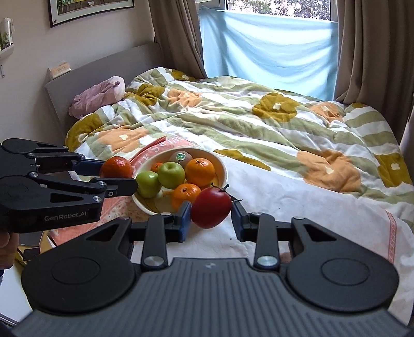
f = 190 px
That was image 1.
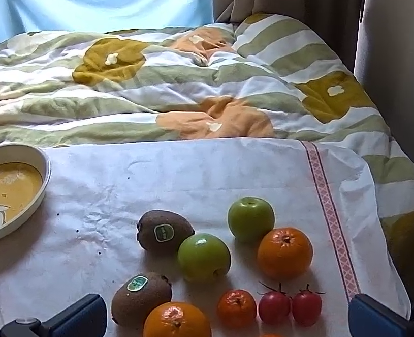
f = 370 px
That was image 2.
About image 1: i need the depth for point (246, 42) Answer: 136.1cm
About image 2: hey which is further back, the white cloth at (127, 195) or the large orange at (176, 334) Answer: the white cloth
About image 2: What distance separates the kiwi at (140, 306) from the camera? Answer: 34.1cm
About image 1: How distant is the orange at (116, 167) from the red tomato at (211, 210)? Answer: 11.0cm
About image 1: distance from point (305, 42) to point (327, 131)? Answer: 84.6cm
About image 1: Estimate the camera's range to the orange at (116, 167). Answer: 18.0cm
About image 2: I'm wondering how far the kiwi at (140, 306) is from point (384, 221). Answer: 54.7cm
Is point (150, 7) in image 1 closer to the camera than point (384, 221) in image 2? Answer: no
